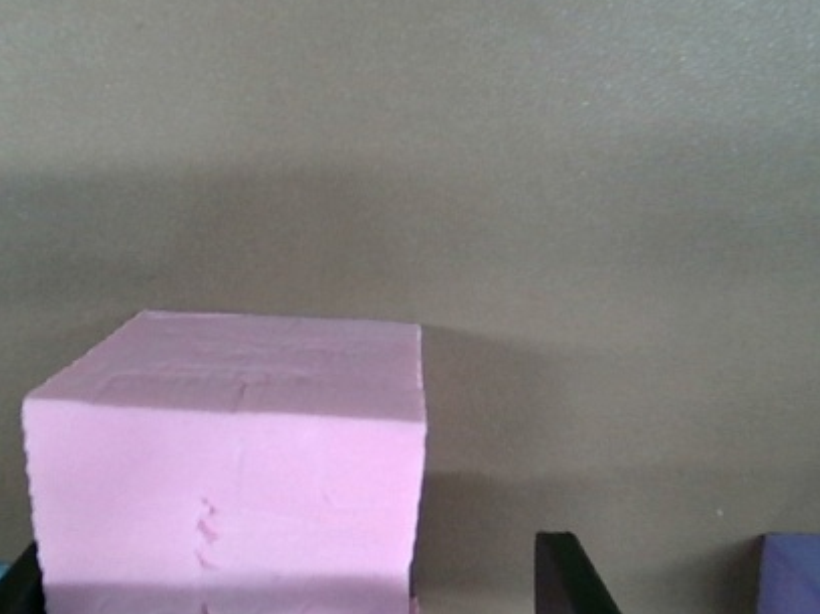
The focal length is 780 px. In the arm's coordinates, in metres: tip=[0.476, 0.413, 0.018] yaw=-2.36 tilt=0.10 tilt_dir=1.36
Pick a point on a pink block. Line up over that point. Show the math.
Pink block: pixel (228, 482)
Spot straight below the gripper: (306, 548)
Gap right in the image ≈ -0.006 m
Gap up in the image ≈ 0.033 m
Image right, in the arm's axes = (cos(yaw), sin(yaw)) = (cos(-2.36), sin(-2.36)) = (-0.710, -0.704)
Image up, in the arm's axes = (-sin(yaw), cos(yaw)) = (0.704, -0.710)
Move = gap right × image right + gap up × image up = -0.006 × (-0.710, -0.704) + 0.033 × (0.704, -0.710) = (0.027, -0.019) m
Goal = tip + move = (0.476, 0.413) + (0.027, -0.019) = (0.503, 0.394) m
Distance to move = √(0.027² + (-0.019)²) = 0.033 m
Lined up to begin with (within 0.02 m)? 0.033 ≥ 0.02, so no
